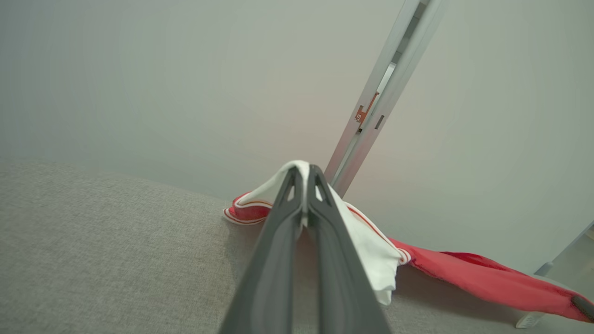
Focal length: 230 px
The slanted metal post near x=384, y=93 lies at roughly 0.509 m from the camera.
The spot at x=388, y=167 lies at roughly 0.583 m from the camera.
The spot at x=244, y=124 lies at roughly 0.521 m from the camera.
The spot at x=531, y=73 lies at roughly 0.503 m from the camera.
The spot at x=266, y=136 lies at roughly 0.535 m from the camera.
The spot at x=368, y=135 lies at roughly 0.548 m from the camera.
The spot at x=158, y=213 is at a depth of 0.218 m.
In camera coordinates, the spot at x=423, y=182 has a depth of 0.608 m.
